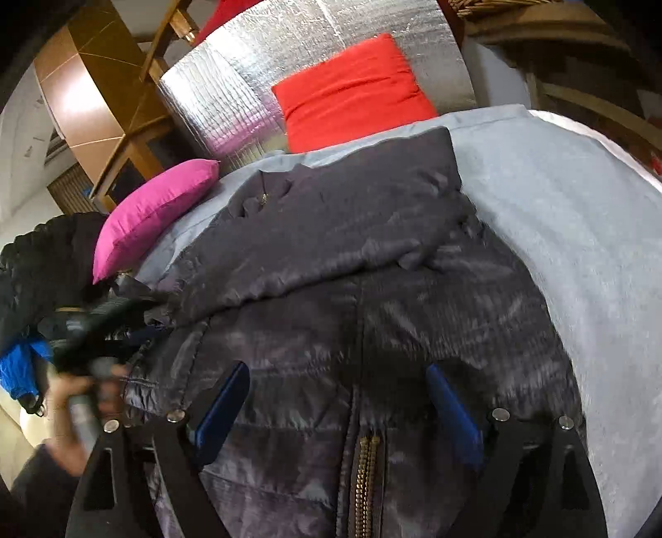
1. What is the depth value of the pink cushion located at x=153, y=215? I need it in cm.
That's 41.6 centimetres.
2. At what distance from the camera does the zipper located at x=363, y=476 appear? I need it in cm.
Roughly 9.2 centimetres.
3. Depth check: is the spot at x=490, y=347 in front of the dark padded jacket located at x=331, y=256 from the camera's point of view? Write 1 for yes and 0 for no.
1
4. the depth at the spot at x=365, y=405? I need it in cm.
That's 11.8 centimetres.
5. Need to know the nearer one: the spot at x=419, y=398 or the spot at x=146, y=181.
Looks like the spot at x=419, y=398.
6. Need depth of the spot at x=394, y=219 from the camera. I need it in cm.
Around 16.1 centimetres.
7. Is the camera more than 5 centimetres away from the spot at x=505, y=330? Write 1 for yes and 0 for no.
1
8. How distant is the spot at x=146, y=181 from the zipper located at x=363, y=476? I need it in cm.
101.0 centimetres
